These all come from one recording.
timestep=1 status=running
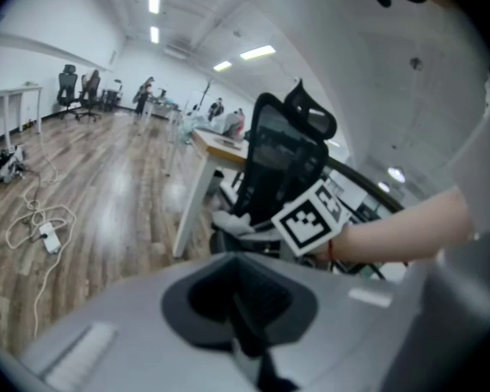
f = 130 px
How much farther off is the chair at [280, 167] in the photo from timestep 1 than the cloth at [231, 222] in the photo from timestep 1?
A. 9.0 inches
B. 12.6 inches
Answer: A
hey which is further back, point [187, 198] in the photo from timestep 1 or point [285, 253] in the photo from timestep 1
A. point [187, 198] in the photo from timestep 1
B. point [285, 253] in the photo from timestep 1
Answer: A
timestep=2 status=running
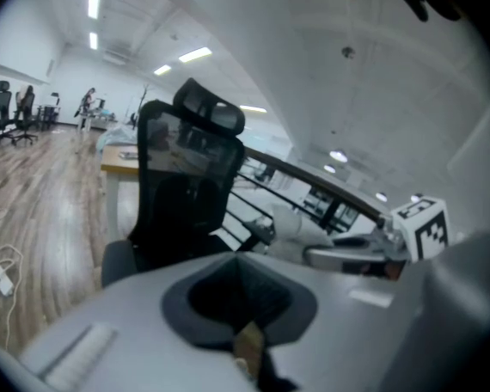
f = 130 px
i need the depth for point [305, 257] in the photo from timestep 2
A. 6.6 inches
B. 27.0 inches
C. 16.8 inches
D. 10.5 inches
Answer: A
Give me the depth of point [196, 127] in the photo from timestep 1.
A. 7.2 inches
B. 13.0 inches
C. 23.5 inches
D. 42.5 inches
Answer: C
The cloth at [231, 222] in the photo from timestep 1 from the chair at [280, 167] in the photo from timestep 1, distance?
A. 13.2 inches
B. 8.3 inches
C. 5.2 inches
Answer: A
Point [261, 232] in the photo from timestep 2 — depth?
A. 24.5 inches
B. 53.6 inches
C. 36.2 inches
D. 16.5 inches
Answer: A
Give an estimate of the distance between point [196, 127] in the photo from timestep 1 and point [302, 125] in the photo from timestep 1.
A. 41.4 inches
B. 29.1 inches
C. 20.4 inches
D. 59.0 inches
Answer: C
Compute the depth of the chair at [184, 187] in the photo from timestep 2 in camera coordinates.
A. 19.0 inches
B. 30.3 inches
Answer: A
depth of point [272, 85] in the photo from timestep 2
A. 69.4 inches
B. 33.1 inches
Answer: A
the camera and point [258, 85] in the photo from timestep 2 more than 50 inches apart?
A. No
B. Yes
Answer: B
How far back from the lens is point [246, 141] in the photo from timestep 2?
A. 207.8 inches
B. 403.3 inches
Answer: A
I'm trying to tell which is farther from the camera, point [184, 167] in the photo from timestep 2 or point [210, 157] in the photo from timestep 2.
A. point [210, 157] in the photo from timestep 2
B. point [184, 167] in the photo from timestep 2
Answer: A
